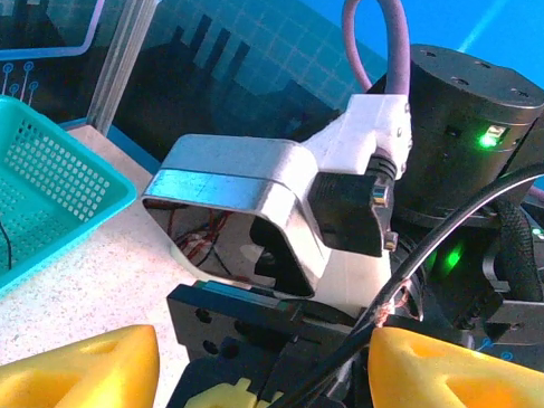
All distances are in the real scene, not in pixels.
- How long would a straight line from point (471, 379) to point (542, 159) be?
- About 6 in apart.
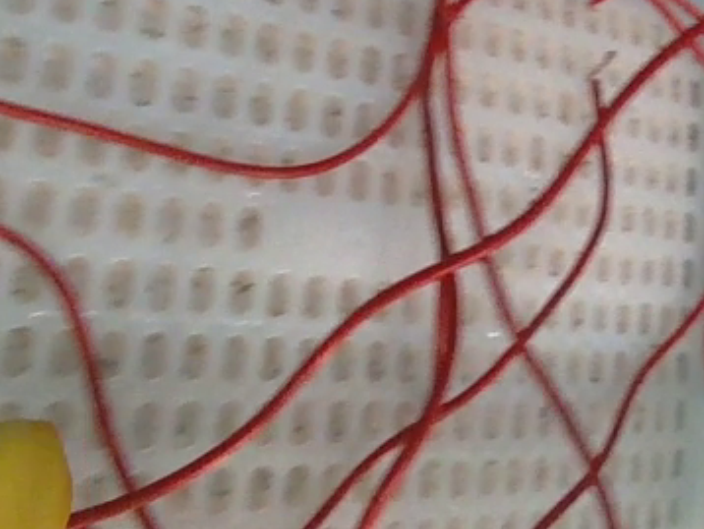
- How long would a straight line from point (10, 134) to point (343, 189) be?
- About 3 in apart.
